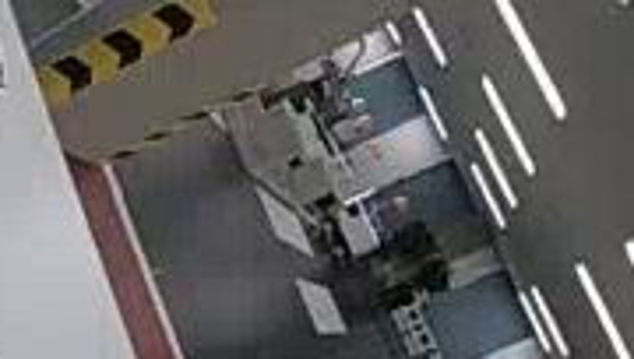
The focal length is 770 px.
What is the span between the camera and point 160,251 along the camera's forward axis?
3662mm

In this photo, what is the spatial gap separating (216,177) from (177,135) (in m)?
0.533

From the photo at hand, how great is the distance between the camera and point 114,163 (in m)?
3.653

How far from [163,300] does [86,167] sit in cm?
69.0

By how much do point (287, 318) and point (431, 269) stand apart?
6.234 m

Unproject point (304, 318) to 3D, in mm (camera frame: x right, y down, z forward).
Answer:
(-116, 1209, 6566)

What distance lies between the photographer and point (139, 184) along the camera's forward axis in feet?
12.473

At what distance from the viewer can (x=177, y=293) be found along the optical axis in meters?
3.601

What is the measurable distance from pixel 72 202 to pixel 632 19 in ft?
13.975

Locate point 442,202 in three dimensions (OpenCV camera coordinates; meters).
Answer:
(1.848, 0.359, 11.541)

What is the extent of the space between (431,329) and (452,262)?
1.573 meters

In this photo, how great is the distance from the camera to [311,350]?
6.137 m

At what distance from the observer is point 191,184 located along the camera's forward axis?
483.7cm

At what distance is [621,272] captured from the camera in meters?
6.911

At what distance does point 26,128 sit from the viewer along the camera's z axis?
661mm

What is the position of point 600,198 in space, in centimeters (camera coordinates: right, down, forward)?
(239.5, 17.4, 659.6)

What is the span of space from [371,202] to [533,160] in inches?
142.11

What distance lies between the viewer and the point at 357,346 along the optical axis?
8.849 m
